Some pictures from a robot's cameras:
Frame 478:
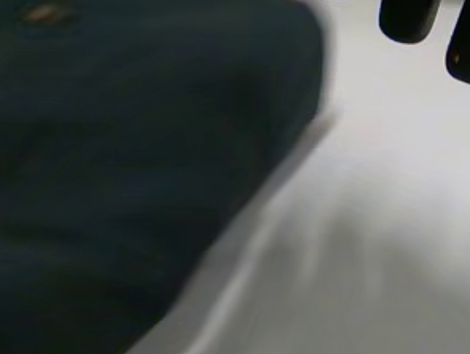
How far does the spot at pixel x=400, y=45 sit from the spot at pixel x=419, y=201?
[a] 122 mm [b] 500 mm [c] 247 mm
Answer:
[c] 247 mm
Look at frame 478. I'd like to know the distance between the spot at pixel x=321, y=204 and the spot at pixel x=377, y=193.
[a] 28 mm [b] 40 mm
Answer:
[a] 28 mm
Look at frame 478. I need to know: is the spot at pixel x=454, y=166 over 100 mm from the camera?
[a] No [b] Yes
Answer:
[b] Yes
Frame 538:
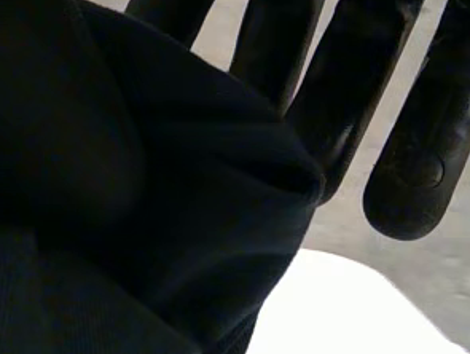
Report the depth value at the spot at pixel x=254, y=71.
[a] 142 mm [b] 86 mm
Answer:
[a] 142 mm
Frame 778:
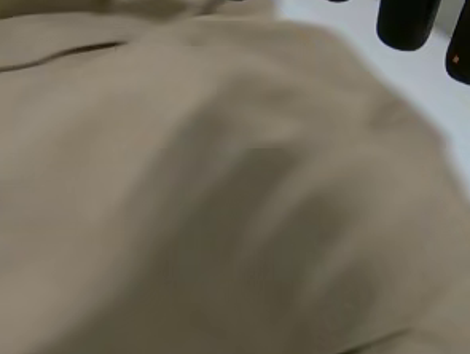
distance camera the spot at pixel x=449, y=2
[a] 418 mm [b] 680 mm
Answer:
[b] 680 mm
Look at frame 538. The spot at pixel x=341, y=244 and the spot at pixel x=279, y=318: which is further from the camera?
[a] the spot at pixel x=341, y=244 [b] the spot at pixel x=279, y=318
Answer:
[a] the spot at pixel x=341, y=244
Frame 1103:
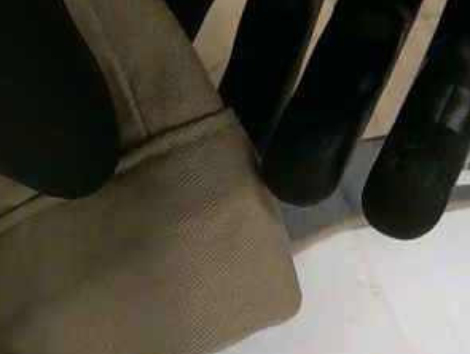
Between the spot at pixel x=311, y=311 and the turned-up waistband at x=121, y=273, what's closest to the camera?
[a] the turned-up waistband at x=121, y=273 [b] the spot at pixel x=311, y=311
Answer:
[a] the turned-up waistband at x=121, y=273
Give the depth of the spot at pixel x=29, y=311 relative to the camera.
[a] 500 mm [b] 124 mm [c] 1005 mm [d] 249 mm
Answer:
[b] 124 mm
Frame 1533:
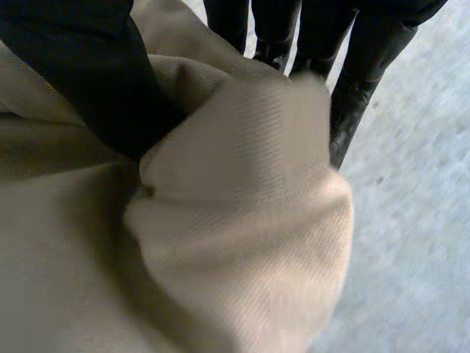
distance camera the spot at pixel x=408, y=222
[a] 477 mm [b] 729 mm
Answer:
[a] 477 mm
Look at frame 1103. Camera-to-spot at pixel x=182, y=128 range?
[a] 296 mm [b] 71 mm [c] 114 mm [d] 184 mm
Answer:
[c] 114 mm
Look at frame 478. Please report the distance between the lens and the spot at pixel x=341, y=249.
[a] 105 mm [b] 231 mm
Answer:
[b] 231 mm
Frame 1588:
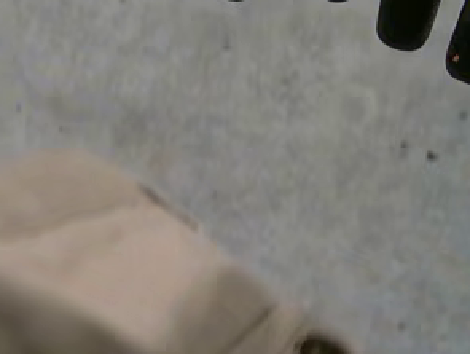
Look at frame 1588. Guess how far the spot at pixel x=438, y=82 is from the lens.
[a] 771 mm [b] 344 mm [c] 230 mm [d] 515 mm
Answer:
[d] 515 mm
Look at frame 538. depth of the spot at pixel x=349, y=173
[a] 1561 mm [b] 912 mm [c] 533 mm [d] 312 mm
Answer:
[c] 533 mm
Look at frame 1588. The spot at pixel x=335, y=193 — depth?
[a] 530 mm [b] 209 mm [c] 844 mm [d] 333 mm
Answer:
[a] 530 mm
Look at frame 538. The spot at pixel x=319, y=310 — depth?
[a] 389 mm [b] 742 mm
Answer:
[a] 389 mm
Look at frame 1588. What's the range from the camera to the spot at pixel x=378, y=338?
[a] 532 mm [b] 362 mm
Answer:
[a] 532 mm
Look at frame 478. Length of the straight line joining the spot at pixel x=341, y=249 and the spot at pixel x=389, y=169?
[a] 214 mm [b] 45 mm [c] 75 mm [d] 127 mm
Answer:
[c] 75 mm
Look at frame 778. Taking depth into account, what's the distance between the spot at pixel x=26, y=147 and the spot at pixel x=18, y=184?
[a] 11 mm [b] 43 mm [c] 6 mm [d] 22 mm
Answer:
[d] 22 mm
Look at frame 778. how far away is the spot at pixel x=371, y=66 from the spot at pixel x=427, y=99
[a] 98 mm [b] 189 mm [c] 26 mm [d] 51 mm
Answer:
[d] 51 mm
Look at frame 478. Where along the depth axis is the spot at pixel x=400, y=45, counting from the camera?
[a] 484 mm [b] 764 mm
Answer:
[a] 484 mm
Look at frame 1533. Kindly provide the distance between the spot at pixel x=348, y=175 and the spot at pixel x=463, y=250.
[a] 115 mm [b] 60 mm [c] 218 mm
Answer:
[c] 218 mm
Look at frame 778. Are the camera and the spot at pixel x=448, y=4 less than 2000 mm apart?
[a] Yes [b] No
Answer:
[a] Yes
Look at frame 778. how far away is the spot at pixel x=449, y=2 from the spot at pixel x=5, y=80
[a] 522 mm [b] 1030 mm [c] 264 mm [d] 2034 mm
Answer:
[a] 522 mm
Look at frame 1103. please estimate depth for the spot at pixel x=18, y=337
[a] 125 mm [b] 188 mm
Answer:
[a] 125 mm
